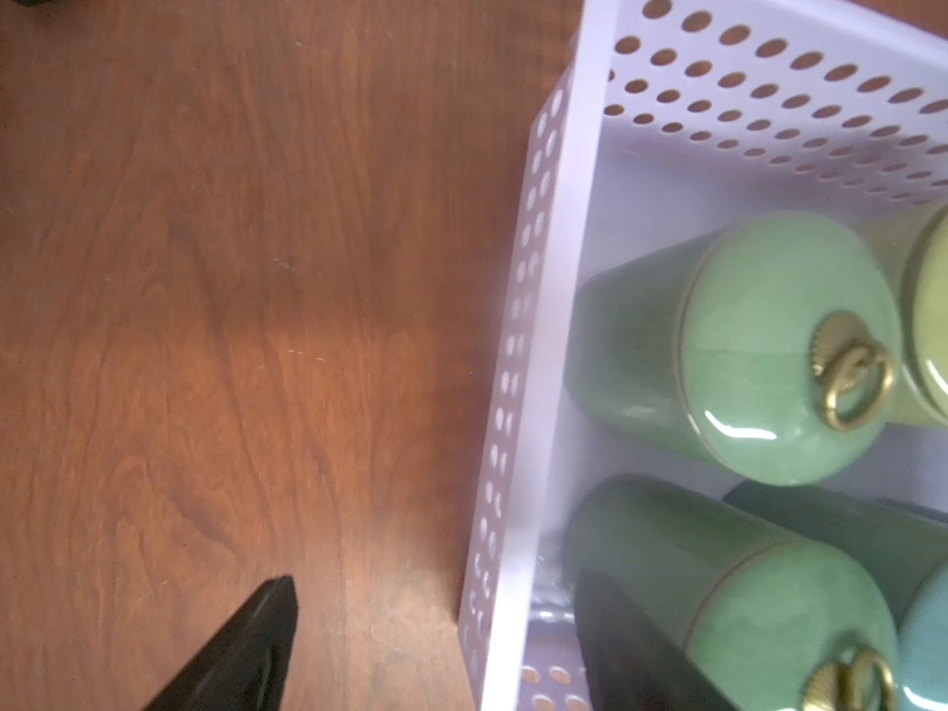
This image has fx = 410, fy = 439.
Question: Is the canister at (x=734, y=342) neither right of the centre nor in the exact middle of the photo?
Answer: No.

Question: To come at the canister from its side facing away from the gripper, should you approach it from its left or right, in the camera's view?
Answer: Right.

